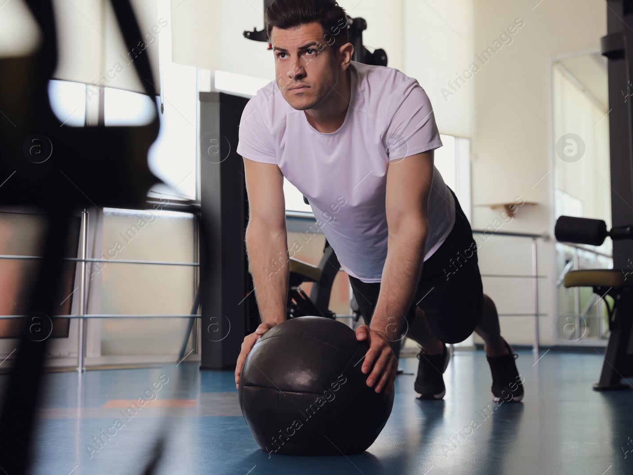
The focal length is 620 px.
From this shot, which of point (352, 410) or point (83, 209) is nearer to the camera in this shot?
point (83, 209)

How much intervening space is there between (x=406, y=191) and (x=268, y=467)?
2.06 feet

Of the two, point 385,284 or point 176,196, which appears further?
point 385,284

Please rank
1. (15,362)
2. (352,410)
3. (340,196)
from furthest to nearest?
(340,196) → (352,410) → (15,362)

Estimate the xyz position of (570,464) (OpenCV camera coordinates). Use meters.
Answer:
(0.51, 0.45, 1.24)

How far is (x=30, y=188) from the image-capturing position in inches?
12.4

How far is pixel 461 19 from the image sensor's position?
626 cm

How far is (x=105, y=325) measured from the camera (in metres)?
3.71

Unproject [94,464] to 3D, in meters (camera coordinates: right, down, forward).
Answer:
(-0.42, 0.43, 1.16)

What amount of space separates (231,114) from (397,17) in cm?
272

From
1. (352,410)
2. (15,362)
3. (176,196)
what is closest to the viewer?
(15,362)

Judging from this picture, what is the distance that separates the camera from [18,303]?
0.31 metres

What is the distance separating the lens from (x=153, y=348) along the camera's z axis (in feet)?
12.7

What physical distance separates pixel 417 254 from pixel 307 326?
282 mm

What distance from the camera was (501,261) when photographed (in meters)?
5.82

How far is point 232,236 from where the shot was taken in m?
3.56

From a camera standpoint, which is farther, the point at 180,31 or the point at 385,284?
the point at 180,31

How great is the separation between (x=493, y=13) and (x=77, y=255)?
20.9 feet

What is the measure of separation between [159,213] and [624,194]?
352cm

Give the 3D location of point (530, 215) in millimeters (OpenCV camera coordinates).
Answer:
(1980, -201, 5751)

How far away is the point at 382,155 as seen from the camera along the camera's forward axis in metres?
1.41

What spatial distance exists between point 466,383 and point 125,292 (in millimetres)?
2158

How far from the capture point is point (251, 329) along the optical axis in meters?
3.59
